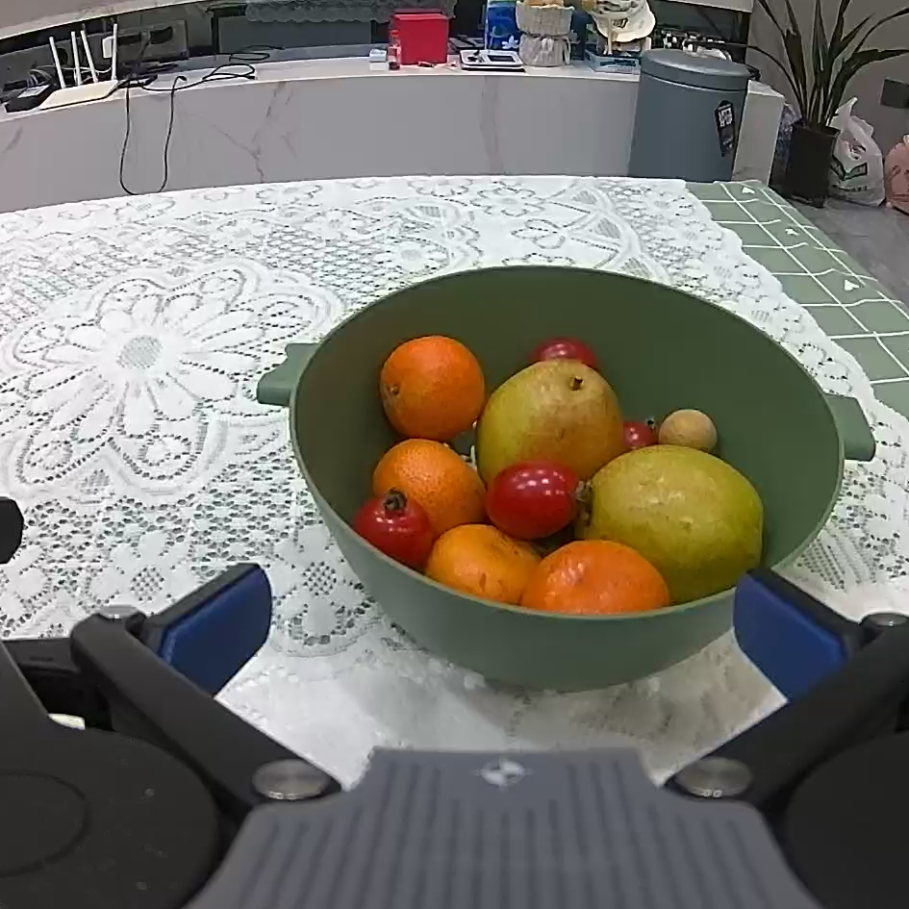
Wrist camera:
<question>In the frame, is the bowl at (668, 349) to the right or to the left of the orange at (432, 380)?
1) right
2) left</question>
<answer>1) right</answer>
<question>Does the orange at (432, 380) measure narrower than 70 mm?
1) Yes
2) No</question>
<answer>1) Yes</answer>
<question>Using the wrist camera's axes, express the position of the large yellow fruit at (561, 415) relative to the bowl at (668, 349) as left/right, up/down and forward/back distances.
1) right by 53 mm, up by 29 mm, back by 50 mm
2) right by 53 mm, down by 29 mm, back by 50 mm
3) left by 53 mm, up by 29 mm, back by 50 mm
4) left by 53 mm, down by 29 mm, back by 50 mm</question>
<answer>4) left by 53 mm, down by 29 mm, back by 50 mm</answer>
